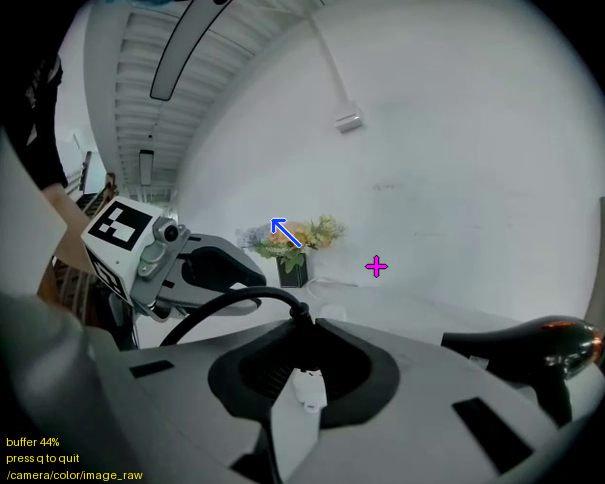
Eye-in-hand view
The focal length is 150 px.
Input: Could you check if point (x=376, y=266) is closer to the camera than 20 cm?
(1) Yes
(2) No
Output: 2
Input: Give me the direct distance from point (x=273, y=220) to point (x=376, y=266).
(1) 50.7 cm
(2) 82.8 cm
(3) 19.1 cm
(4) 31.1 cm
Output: 1
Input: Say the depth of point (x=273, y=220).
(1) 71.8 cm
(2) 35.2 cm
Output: 1
